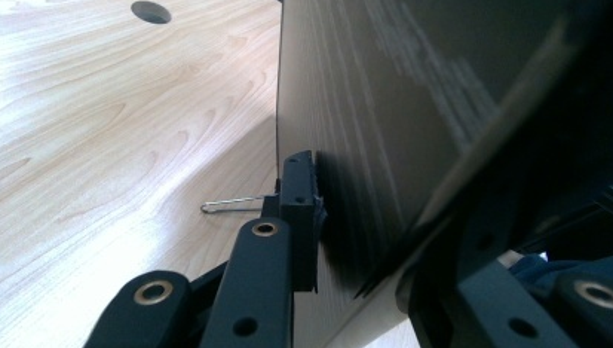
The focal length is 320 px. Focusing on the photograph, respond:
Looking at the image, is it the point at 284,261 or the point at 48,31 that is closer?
the point at 284,261

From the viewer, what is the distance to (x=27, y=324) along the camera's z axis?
19.8 centimetres

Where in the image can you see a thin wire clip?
(230,203)

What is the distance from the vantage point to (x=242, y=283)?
0.197 feet

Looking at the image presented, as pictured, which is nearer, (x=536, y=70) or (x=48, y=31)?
(x=536, y=70)

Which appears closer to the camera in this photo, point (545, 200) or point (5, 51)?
point (545, 200)

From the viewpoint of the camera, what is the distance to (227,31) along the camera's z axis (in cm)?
47.2

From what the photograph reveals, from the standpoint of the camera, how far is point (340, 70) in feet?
0.319

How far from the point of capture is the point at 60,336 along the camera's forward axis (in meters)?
0.201

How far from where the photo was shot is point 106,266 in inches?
9.21

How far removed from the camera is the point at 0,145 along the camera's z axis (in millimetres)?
252

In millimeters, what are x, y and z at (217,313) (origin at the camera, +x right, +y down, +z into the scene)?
(-15, 23, 54)

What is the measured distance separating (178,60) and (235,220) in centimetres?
22.5

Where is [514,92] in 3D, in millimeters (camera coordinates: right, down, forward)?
(23, -9, 35)

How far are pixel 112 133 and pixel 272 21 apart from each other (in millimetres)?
351

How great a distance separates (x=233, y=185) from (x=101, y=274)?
135 millimetres

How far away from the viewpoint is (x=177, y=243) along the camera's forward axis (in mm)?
266

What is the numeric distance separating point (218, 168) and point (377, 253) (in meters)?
0.282
